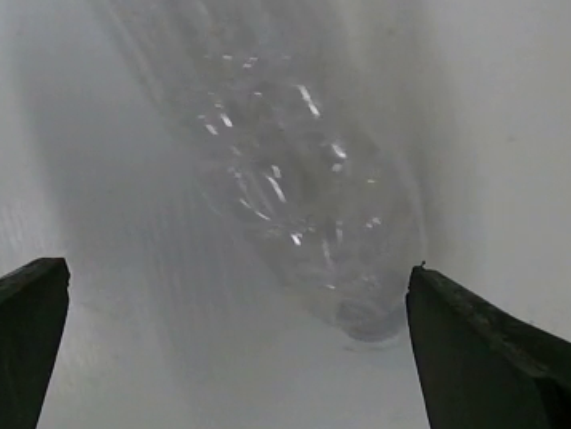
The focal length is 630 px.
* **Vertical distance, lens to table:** 22.6 centimeters
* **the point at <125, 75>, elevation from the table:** 0.0 centimeters
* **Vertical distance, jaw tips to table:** 9.9 centimeters
